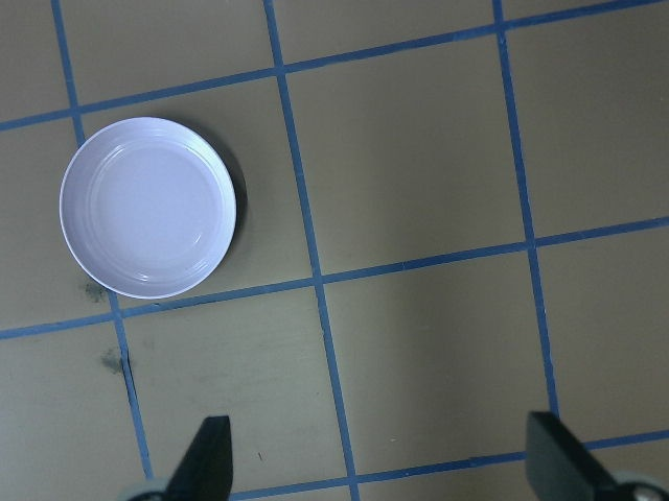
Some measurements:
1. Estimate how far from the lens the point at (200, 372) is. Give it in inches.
It's 22.2 in away.
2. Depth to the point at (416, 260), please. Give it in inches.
Depth: 21.3 in.
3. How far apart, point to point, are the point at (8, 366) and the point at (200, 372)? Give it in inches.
I'd say 9.2 in.
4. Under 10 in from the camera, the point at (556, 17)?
No
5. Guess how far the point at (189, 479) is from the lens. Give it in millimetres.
It's about 111 mm away.
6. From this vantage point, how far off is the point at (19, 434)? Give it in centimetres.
58.1 cm.
